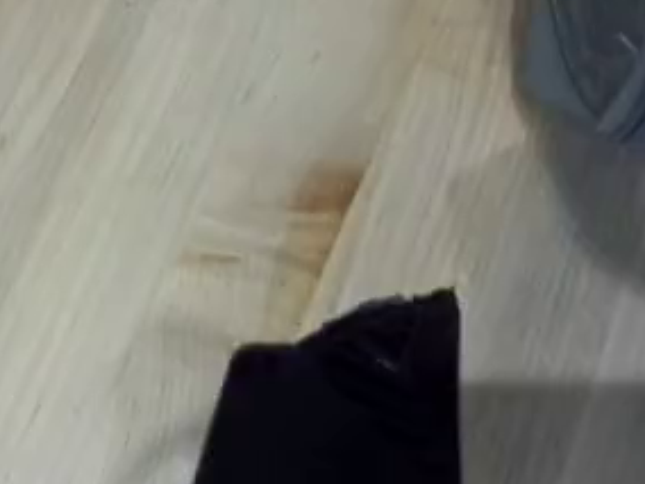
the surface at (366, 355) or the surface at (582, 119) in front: the surface at (366, 355)
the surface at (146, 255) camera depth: 278 millimetres
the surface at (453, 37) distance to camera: 280 millimetres
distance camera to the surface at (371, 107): 278 millimetres
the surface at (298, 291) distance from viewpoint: 267 millimetres
